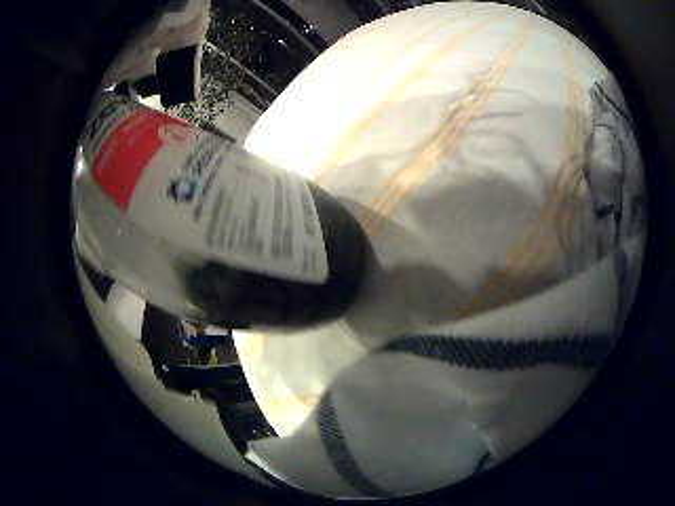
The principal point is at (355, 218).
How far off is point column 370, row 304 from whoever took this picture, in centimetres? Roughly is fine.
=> roughly 6 centimetres
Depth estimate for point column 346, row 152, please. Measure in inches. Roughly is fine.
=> roughly 4 inches
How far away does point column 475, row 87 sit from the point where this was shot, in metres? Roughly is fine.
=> roughly 0.07 metres
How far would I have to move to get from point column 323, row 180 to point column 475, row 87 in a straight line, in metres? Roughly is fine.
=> roughly 0.13 metres
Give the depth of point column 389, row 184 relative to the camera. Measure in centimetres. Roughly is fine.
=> roughly 8 centimetres
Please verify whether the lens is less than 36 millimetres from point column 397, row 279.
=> no
